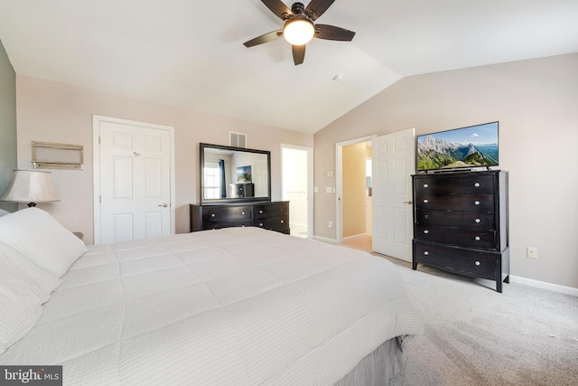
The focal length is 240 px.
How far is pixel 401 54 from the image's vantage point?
9.96ft

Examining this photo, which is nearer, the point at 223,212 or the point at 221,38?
the point at 221,38

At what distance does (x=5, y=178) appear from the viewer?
2227mm

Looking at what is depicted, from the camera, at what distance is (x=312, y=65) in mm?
3199

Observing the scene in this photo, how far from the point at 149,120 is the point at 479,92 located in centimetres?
441

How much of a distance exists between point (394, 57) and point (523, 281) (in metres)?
3.14

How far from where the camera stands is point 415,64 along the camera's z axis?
3250 millimetres

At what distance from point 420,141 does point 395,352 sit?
2.92 meters

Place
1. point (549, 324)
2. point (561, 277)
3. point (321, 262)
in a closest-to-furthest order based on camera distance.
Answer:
point (321, 262) → point (549, 324) → point (561, 277)

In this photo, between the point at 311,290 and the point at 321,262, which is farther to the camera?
the point at 321,262

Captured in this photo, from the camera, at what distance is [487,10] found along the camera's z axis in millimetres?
2018

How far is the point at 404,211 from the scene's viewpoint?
3650 mm

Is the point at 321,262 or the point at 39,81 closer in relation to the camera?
the point at 321,262

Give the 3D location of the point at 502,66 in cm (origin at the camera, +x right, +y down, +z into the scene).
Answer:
(258, -153, 287)

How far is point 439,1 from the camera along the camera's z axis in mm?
2000

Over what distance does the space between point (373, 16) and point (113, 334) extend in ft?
9.87

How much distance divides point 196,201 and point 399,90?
12.2 feet

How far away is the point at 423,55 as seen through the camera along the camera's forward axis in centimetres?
297

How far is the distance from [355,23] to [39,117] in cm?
362

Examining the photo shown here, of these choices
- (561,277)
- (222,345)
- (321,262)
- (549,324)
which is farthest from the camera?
(561,277)

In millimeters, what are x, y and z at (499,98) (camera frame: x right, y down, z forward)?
(2573, -1157, 2904)

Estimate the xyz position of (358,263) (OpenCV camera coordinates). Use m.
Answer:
(0.41, 0.41, 1.40)

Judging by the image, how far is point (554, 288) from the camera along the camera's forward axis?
8.47 feet
